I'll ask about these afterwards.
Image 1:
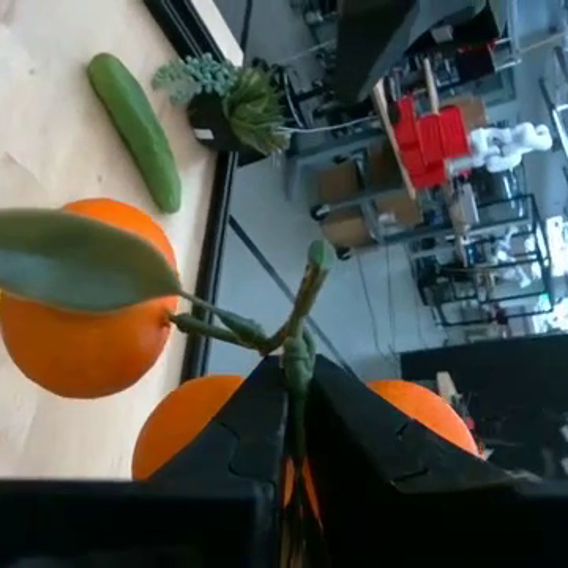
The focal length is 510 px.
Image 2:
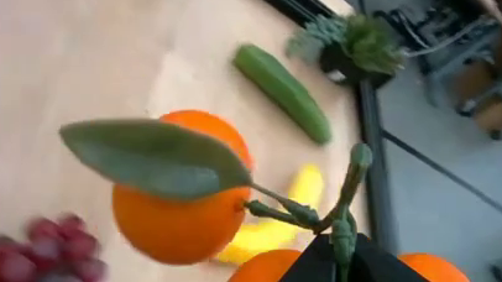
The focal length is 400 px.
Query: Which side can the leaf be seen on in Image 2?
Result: left
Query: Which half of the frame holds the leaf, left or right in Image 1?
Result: left
